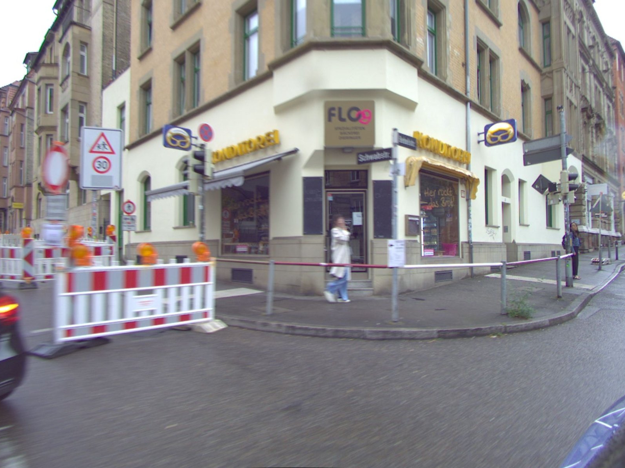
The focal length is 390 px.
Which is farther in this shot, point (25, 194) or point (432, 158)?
point (25, 194)

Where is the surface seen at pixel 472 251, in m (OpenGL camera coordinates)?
(4.72, -0.50, -11.69)

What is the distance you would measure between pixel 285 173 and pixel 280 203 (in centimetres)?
71

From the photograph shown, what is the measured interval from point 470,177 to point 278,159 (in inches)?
231

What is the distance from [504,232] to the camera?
49.7ft

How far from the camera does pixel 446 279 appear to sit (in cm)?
1045

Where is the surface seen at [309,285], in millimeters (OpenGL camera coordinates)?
(-66, -1116, -8774)

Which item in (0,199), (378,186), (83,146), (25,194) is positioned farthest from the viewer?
(0,199)

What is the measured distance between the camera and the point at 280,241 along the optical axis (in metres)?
9.34

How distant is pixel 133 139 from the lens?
1629cm

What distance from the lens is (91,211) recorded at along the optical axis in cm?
1975

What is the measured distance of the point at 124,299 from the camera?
334 inches

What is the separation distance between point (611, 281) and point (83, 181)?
53.5 ft

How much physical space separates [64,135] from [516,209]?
77.6ft

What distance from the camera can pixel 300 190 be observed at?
8.99 meters

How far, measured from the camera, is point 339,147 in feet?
29.6

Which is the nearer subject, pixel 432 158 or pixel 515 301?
pixel 515 301

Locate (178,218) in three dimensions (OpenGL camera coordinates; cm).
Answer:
(-470, 53, -1342)

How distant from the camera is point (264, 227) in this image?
9.98 meters

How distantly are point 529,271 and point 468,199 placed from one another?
3.42 meters

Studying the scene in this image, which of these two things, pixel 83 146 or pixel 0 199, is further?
pixel 0 199

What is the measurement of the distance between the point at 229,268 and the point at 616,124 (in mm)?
37172

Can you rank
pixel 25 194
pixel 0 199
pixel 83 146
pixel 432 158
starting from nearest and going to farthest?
pixel 432 158, pixel 83 146, pixel 25 194, pixel 0 199
